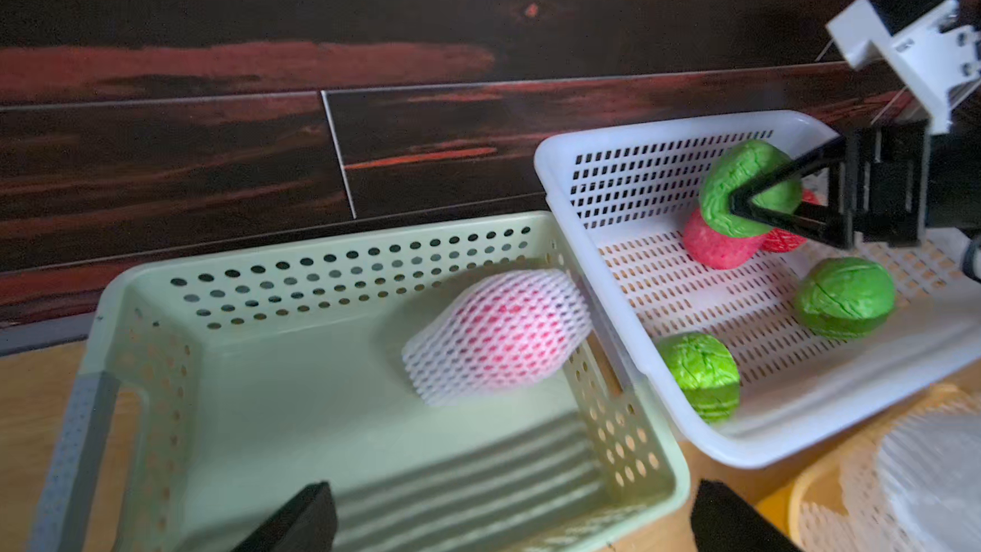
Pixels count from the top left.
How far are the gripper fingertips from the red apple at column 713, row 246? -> ~35.7 centimeters
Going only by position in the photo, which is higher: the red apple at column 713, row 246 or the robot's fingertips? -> the red apple at column 713, row 246
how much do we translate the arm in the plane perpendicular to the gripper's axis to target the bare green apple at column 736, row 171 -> 19.0 centimeters right, 2.7 centimeters up
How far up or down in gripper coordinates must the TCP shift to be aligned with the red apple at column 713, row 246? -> 4.6 centimeters down
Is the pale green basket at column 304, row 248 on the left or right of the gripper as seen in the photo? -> left
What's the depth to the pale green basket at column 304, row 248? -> ~24.8 centimeters
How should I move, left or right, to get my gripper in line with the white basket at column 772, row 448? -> right
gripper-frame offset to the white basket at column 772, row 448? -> 14.1 centimeters right, 7.4 centimeters down, 8.1 centimeters forward
